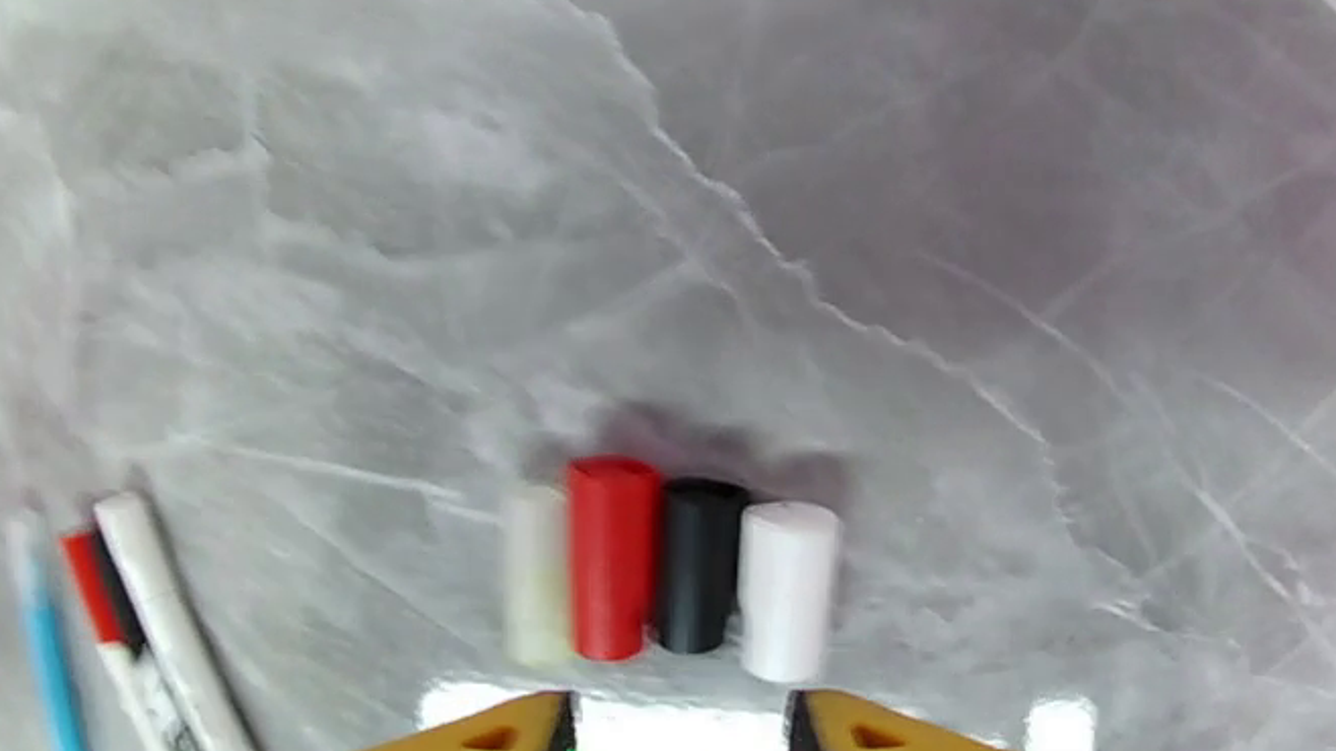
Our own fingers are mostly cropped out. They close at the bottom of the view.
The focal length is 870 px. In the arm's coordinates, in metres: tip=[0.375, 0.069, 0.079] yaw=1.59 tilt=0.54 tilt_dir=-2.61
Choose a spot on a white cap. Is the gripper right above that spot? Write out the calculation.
White cap: pixel (788, 540)
Where the gripper would land: (785, 575)
Error right in the picture ≈ 0.000 m
Error up in the picture ≈ 0.007 m
Picture right, in the arm's axes = (cos(yaw), sin(yaw)) = (cos(1.59), sin(1.59)) = (-0.019, 1.000)
Picture up, in the arm's axes = (-sin(yaw), cos(yaw)) = (-1.000, -0.019)
Move = error right × picture right + error up × picture up = 0.000 × (-0.019, 1.000) + 0.007 × (-1.000, -0.019) = (-0.007, 0.000) m
Target = tip + move = (0.375, 0.069) + (-0.007, 0.000) = (0.368, 0.069) m
Length of the move = √((-0.007)² + 0.000²) = 0.007 m
Lined up (within 0.02 m)? 0.007 < 0.02, so yes
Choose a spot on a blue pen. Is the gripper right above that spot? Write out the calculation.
Blue pen: pixel (27, 540)
Where the gripper would land: (785, 575)
Error right in the picture ≈ -0.267 m
Error up in the picture ≈ -0.036 m, after correcting for the viewing angle (in raw pixels, the point is above the landing spot)
Picture right, in the arm's axes = (cos(yaw), sin(yaw)) = (cos(1.59), sin(1.59)) = (-0.019, 1.000)
Picture up, in the arm's axes = (-sin(yaw), cos(yaw)) = (-1.000, -0.019)
Move = error right × picture right + error up × picture up = -0.267 × (-0.019, 1.000) + (-0.036) × (-1.000, -0.019) = (0.041, -0.266) m
Target = tip + move = (0.375, 0.069) + (0.041, -0.266) = (0.416, -0.197) m
Length of the move = √(0.041² + (-0.266)²) = 0.269 m
Lined up (within 0.02 m)? 0.269 ≥ 0.02, so no
